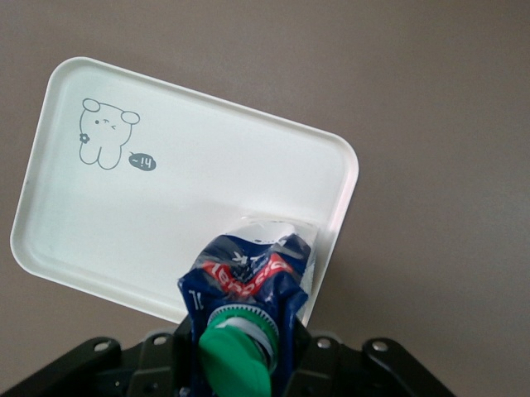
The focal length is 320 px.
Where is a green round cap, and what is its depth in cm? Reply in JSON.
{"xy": [233, 361], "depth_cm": 11.0}
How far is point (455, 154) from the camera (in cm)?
30.1
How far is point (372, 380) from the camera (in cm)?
9.6
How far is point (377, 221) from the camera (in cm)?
30.8
